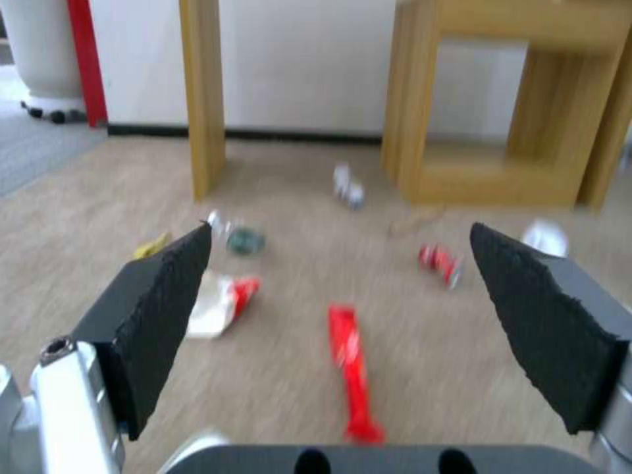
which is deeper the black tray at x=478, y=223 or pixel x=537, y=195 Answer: I can't find the black tray in this picture.
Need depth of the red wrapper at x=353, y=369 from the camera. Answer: Maybe 18.1 in.
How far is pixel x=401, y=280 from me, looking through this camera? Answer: About 27.5 in.
